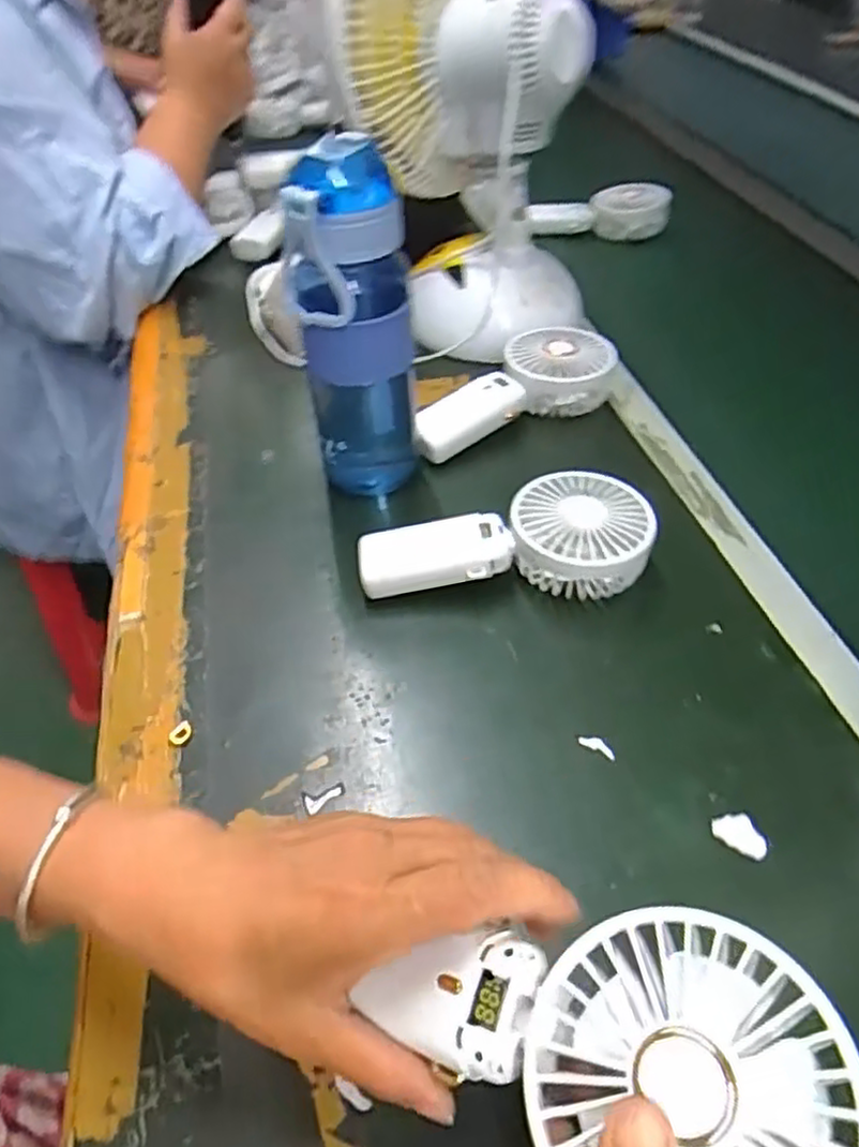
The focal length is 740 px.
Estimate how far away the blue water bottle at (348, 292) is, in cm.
48.5
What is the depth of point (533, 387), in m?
0.588
